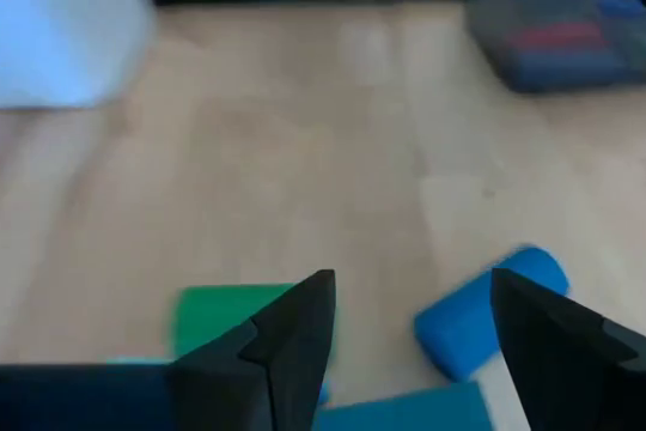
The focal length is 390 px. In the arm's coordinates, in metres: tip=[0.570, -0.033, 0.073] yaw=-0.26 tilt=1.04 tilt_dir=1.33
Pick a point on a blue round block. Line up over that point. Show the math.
Blue round block: pixel (455, 331)
Spot straight below the gripper: (406, 365)
Error right in the image ~ 0.016 m
Error up in the image ~ 0.004 m
Image right, in the arm's axes = (cos(yaw), sin(yaw)) = (cos(-0.26), sin(-0.26)) = (0.966, -0.257)
Image up, in the arm's axes = (-sin(yaw), cos(yaw)) = (0.257, 0.966)
Move = error right * image right + error up * image up = 0.016 * (0.966, -0.257) + 0.004 * (0.257, 0.966) = (0.016, 0.000) m
New position = tip + move = (0.570, -0.033) + (0.016, 0.000) = (0.586, -0.033) m
Length of the move = sqrt(0.016**2 + 0.000**2) = 0.016 m
Lined up to begin with (within 0.02 m)? 0.016 < 0.02, so yes
